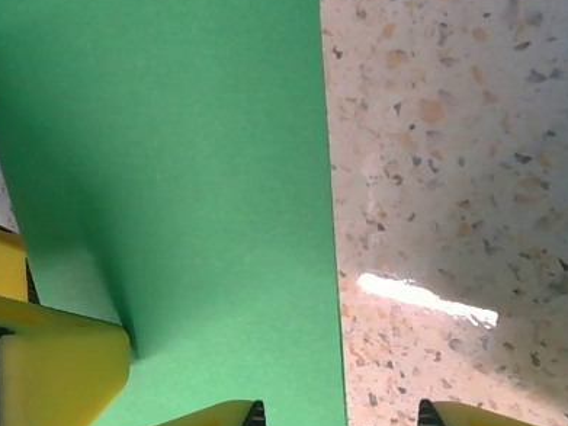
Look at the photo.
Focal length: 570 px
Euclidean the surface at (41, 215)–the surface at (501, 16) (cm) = 13
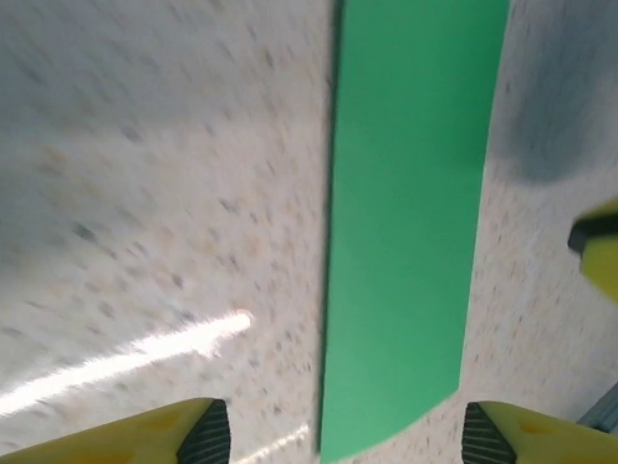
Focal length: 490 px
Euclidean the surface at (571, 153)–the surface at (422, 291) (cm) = 14
